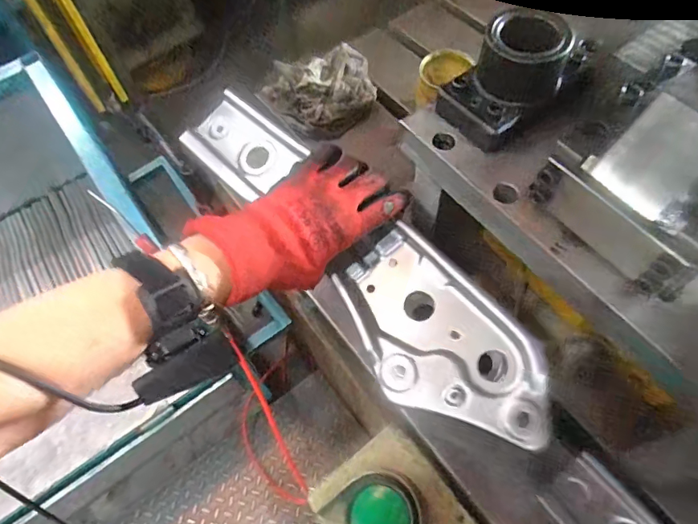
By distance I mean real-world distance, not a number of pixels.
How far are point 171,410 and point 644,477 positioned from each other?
2.820ft

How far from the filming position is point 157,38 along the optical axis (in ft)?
7.948

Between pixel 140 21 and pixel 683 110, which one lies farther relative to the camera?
pixel 140 21

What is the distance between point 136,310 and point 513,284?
423 mm

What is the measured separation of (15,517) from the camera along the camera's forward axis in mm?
940

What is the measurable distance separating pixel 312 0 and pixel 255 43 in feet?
1.638

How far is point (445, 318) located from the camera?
406mm

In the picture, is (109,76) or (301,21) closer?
(109,76)

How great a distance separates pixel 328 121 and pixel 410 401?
50.1 centimetres

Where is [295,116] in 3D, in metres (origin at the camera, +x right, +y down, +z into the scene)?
(-0.082, -0.224, 0.752)

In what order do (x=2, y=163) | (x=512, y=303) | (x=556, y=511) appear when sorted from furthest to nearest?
1. (x=2, y=163)
2. (x=512, y=303)
3. (x=556, y=511)

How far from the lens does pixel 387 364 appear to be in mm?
398

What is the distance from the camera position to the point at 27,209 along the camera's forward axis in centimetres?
121.5

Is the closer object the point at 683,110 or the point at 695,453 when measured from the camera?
the point at 683,110

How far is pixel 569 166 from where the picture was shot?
362 millimetres

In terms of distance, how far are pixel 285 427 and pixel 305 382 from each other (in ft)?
0.437

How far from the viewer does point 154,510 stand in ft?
3.964

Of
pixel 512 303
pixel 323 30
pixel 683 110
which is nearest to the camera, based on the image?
pixel 683 110

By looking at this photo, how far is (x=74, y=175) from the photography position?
121.9cm

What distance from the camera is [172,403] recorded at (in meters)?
1.019

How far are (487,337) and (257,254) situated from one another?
19.5cm

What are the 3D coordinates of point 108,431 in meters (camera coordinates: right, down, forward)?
(-0.486, 0.343, 0.987)

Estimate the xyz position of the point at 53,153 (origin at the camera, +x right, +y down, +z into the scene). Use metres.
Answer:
(-0.700, -0.256, 1.157)
